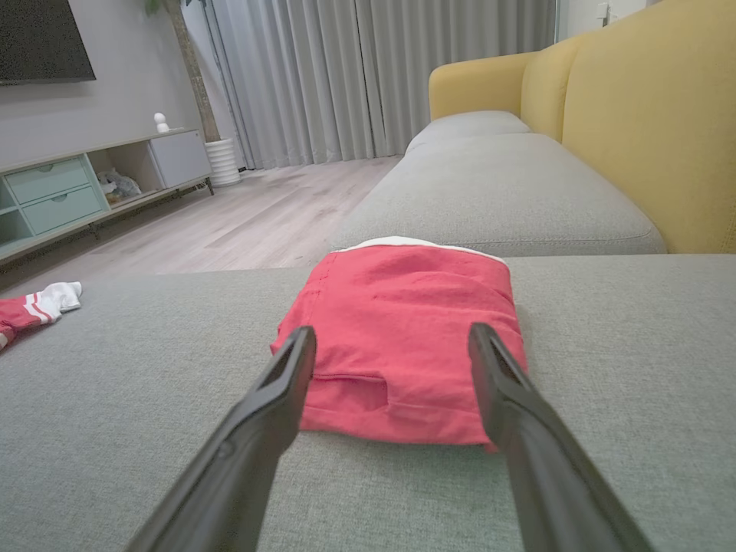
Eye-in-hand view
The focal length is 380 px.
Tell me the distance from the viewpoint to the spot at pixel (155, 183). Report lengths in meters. 2.60 meters
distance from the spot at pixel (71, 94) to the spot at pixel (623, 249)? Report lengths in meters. 3.00 meters
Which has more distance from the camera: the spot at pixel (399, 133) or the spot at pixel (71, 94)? the spot at pixel (399, 133)
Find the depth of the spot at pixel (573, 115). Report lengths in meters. 1.24 meters
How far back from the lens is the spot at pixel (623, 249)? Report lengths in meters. 0.55 meters
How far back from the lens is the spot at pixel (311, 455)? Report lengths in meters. 0.21 meters
